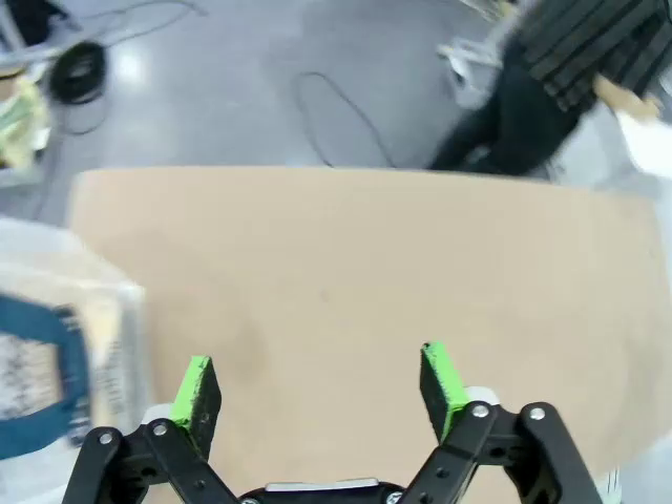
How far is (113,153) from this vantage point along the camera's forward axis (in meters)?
1.396

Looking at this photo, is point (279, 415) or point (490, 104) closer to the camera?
point (279, 415)

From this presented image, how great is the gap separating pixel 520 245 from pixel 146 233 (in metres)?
0.568

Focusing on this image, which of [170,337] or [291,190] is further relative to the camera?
[291,190]

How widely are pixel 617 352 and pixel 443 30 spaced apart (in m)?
2.078

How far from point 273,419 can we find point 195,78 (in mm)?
1657

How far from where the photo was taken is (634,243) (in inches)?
25.12

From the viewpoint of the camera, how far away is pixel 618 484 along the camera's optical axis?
1.779ft

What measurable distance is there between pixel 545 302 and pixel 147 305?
0.596 metres

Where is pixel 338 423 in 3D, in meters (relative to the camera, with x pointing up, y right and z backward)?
(-0.197, -0.006, -0.464)

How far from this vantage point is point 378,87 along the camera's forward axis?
5.523ft

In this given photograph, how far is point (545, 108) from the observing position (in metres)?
0.798

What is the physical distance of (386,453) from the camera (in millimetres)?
465

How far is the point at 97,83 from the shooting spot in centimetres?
140.6

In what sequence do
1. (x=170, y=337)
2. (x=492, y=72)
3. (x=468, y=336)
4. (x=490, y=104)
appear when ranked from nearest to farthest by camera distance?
(x=170, y=337)
(x=468, y=336)
(x=490, y=104)
(x=492, y=72)

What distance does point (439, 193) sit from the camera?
56.7cm

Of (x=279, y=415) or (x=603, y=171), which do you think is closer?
(x=279, y=415)

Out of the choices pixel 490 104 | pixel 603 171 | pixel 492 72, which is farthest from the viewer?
pixel 492 72

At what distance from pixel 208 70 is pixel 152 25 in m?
0.542

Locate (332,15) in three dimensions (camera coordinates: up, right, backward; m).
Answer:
(1.413, -0.062, -1.766)

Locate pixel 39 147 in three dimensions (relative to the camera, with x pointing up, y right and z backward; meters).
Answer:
(0.557, -1.366, -1.251)

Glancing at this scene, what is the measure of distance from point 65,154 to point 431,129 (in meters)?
1.722

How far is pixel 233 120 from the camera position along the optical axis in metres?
1.514
